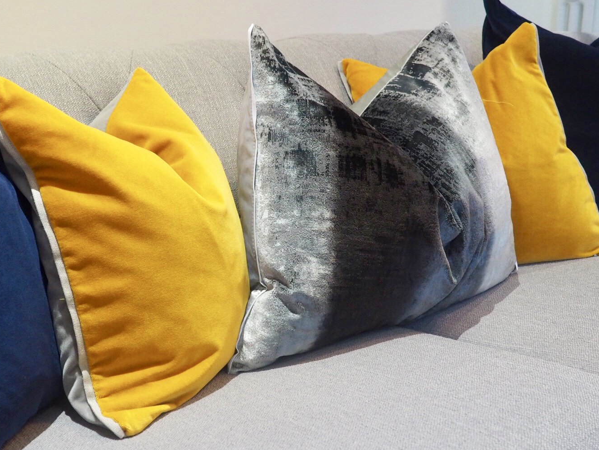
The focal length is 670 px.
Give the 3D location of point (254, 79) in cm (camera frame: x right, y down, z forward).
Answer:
(-7, -22, 104)

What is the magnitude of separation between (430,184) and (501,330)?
0.90 feet

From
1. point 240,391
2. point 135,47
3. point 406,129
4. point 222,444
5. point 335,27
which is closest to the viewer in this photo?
point 222,444

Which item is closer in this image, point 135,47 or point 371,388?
point 371,388

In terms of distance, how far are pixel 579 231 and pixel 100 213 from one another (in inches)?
40.6

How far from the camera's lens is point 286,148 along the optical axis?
1003mm

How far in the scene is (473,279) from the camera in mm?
1241

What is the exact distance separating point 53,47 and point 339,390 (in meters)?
1.16

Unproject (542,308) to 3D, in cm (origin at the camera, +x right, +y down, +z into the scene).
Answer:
(42, 15, 122)

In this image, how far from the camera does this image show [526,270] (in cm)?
143

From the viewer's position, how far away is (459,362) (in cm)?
100

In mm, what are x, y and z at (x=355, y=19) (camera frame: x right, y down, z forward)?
(186, -697, 2349)

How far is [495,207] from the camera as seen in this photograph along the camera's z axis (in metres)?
1.25

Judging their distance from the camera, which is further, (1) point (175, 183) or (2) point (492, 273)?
(2) point (492, 273)

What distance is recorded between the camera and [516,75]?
1484 mm

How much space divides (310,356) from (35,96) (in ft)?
1.81

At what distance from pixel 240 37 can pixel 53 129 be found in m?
1.27

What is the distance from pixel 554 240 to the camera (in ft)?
4.68

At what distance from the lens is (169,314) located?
2.75ft

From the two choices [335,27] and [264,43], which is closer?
[264,43]

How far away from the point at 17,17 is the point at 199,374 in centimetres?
108

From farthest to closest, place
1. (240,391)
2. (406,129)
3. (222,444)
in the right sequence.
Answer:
1. (406,129)
2. (240,391)
3. (222,444)

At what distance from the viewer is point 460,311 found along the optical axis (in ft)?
4.12
